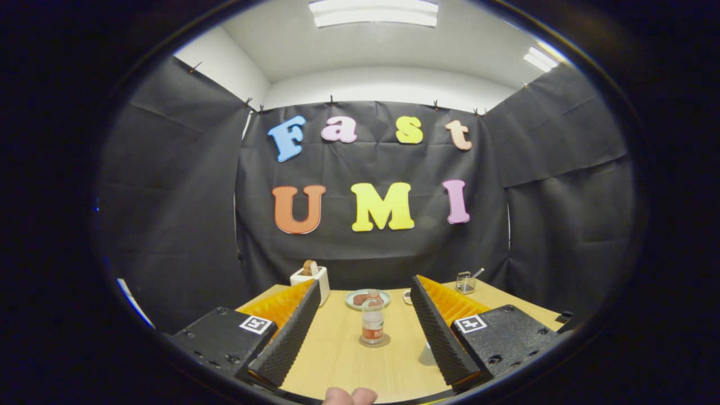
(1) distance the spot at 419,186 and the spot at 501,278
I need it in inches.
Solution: 38.7 inches
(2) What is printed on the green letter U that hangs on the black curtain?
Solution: The letter U on the curtain is orange-red rather than green, and no print can be made out on it.
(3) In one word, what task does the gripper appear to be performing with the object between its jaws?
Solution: Grasping
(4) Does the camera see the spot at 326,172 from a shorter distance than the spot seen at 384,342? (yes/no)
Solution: no
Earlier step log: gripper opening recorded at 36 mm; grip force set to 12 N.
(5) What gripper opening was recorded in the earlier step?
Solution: The recorded gripper opening was 36 mm.
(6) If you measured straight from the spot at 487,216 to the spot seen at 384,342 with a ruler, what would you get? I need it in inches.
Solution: 42.8 inches
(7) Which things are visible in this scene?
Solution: A wooden table, a bottle, a plate holding brown food, a white container with brown items in it, two gripper jaws, fingertips, colorful letters, black curtains and ceiling lights are visible.
